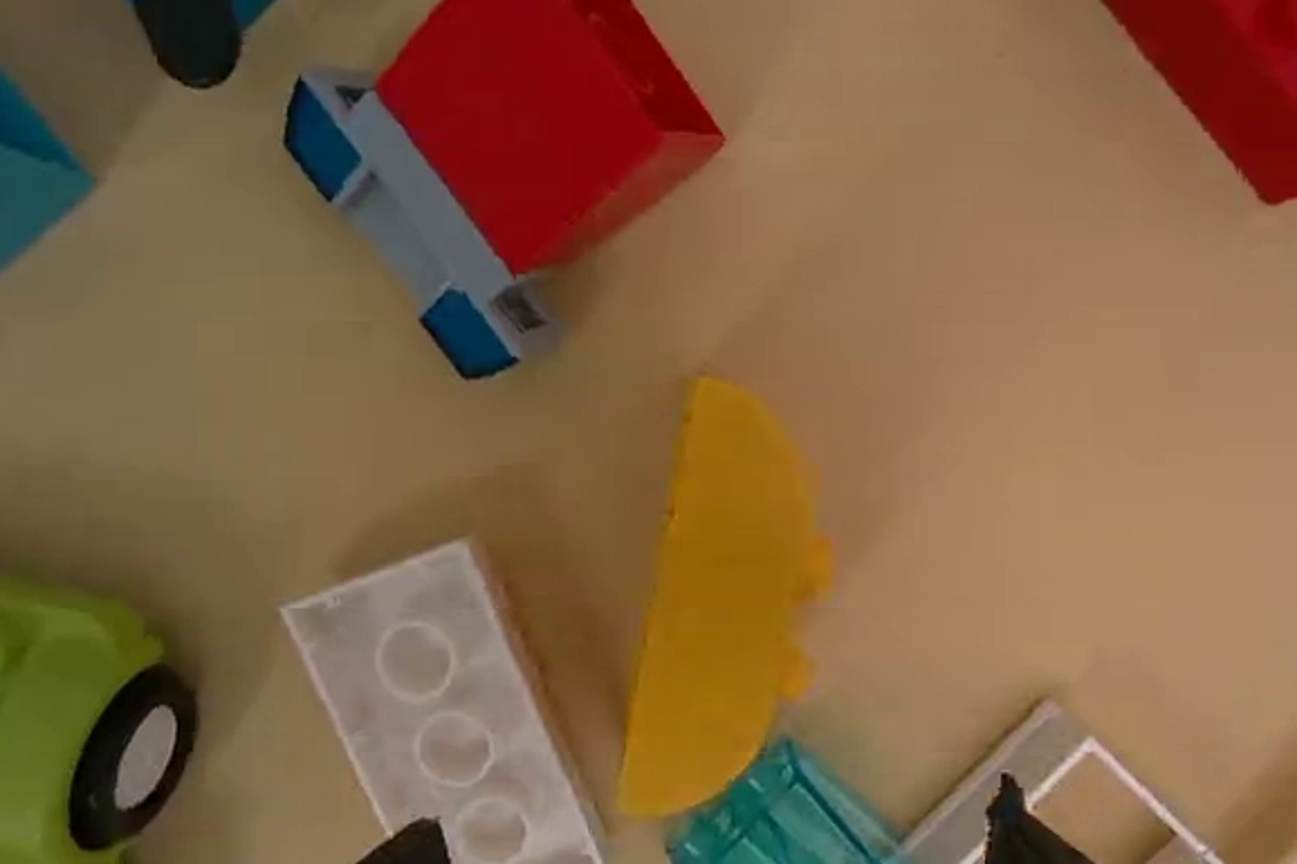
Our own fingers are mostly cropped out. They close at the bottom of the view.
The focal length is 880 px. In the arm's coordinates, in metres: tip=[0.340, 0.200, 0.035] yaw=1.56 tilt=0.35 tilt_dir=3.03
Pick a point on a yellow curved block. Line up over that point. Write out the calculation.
Yellow curved block: at (743, 553)
Going straight down, the gripper lands at: (710, 752)
Gap right in the image ≈ 0.005 m
Gap up in the image ≈ 0.030 m
Image right, in the arm's axes = (cos(yaw), sin(yaw)) = (cos(1.56), sin(1.56)) = (0.011, 1.000)
Image up, in the arm's axes = (-sin(yaw), cos(yaw)) = (-1.000, 0.011)
Move = gap right · image right + gap up · image up = 0.005 · (0.011, 1.000) + 0.030 · (-1.000, 0.011) = (-0.030, 0.005) m
Goal = tip + move = (0.340, 0.200) + (-0.030, 0.005) = (0.310, 0.205) m
Length of the move = √((-0.030)² + 0.005²) = 0.030 m
Lined up to begin with (within 0.02 m)? 0.030 ≥ 0.02, so no
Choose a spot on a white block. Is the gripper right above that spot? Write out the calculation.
White block: at (409, 647)
Going straight down, the gripper lands at: (710, 752)
Gap right in the image ≈ -0.048 m
Gap up in the image ≈ 0.013 m
Image right, in the arm's axes = (cos(yaw), sin(yaw)) = (cos(1.56), sin(1.56)) = (0.011, 1.000)
Image up, in the arm's axes = (-sin(yaw), cos(yaw)) = (-1.000, 0.011)
Move = gap right · image right + gap up · image up = -0.048 · (0.011, 1.000) + 0.013 · (-1.000, 0.011) = (-0.014, -0.048) m
Goal = tip + move = (0.340, 0.200) + (-0.014, -0.048) = (0.326, 0.152) m
Length of the move = √((-0.014)² + (-0.048)²) = 0.050 m
Lined up (within 0.02 m)? 0.050 ≥ 0.02, so no
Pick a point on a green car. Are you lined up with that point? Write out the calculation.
Green car: at (84, 717)
Going straight down, the gripper lands at: (710, 752)
Gap right in the image ≈ -0.091 m
Gap up in the image ≈ 0.007 m
Image right, in the arm's axes = (cos(yaw), sin(yaw)) = (cos(1.56), sin(1.56)) = (0.011, 1.000)
Image up, in the arm's axes = (-sin(yaw), cos(yaw)) = (-1.000, 0.011)
Move = gap right · image right + gap up · image up = -0.091 · (0.011, 1.000) + 0.007 · (-1.000, 0.011) = (-0.008, -0.091) m
Goal = tip + move = (0.340, 0.200) + (-0.008, -0.091) = (0.332, 0.109) m
Length of the move = √((-0.008)² + (-0.091)²) = 0.091 m
Lined up (within 0.02 m)? 0.091 ≥ 0.02, so no
